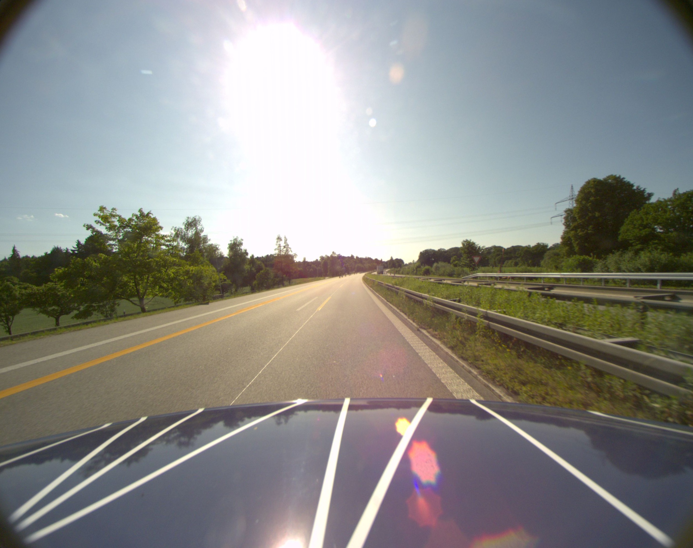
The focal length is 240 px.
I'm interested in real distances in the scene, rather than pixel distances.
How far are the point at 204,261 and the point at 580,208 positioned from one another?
90560mm

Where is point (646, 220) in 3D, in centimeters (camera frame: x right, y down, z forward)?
(6013, -1138, 4897)

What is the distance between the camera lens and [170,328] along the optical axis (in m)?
8.04

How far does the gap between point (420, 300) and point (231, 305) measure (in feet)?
34.4

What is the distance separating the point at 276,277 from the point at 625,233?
7112 cm

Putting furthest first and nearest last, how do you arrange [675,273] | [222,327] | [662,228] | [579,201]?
[579,201]
[662,228]
[675,273]
[222,327]

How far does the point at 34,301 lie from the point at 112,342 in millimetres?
27972

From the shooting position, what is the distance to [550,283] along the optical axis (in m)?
18.9

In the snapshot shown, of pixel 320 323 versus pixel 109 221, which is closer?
pixel 320 323

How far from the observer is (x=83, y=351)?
5.63m

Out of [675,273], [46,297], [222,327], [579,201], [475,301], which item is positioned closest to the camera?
[475,301]

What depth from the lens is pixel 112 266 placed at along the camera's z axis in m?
12.8

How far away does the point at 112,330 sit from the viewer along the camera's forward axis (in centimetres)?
788

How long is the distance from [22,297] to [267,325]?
3034 centimetres

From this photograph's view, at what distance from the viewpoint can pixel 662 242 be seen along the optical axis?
48502mm

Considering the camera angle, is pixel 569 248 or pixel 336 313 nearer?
pixel 336 313

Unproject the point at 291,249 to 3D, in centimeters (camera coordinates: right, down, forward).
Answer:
(-1149, -560, 4968)

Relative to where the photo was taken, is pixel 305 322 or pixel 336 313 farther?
pixel 336 313

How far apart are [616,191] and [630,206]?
5.00m

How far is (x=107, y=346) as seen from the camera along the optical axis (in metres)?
6.07

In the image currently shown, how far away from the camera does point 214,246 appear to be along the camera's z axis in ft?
174

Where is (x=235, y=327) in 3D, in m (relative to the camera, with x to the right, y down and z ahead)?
(-3.62, 1.64, 7.81)

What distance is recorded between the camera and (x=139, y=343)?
6229mm
